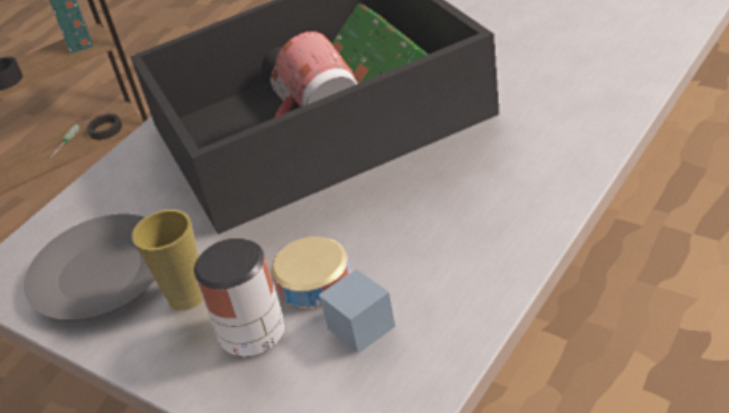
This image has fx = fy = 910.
> Which is the more faraway one, the cup located at (170, 258) or the jar located at (312, 69)?
The jar is further.
> Which is the more faraway one, the point at (273, 43) or the can located at (308, 270)?
The point at (273, 43) is further.
> Which is the more faraway one, the point at (399, 13) or the point at (3, 177)?
The point at (3, 177) is further.
> Which is the more faraway one, the point at (310, 23) or the point at (337, 81)?
The point at (310, 23) is further.
> camera to the point at (434, 27) distance pls
Round it.
Around 1.3 m.
